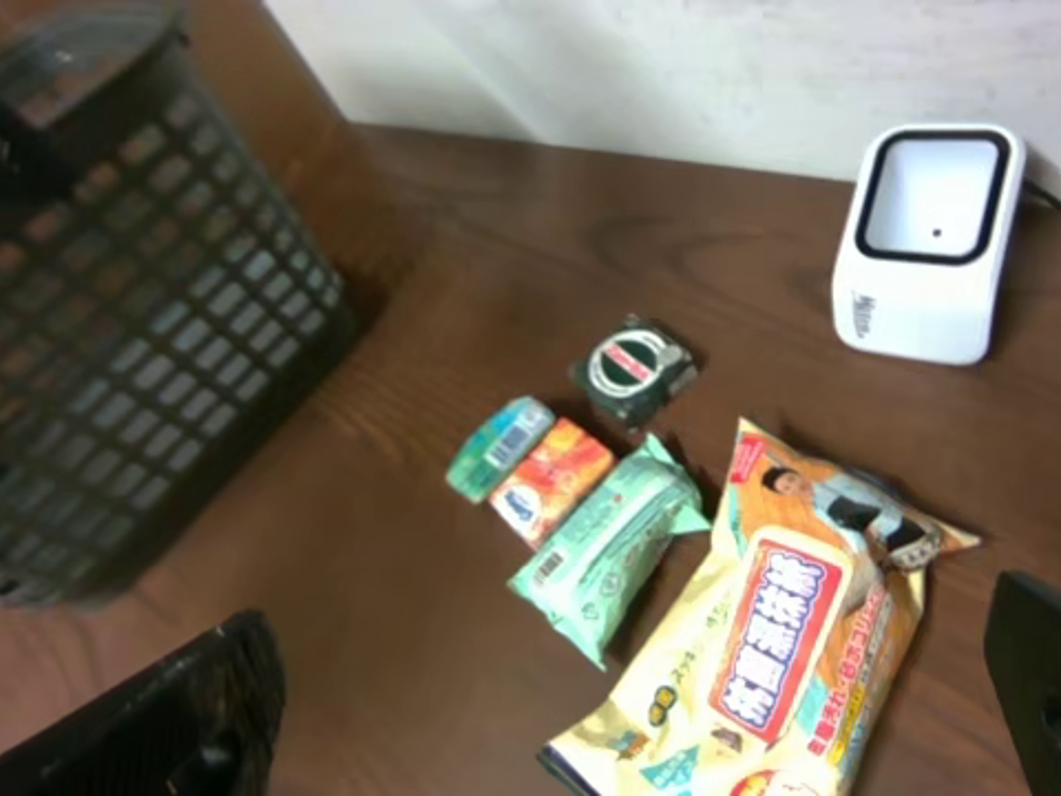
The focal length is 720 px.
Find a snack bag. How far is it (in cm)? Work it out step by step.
Position in the image: (737, 715)
Edge pixels: (672, 608), (873, 718)
Apparent size = √((873 − 672)² + (718 − 608)²) = 229 px
True size ≈ 10.7 cm
Distance = focal length × true size ÷ apparent size = 720 × 10.7 ÷ 229 = 33.6 cm
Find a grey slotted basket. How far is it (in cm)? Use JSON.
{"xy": [131, 317], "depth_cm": 48.7}
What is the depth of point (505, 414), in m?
0.462
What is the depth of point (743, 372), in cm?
47.7
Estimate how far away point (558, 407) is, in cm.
51.5
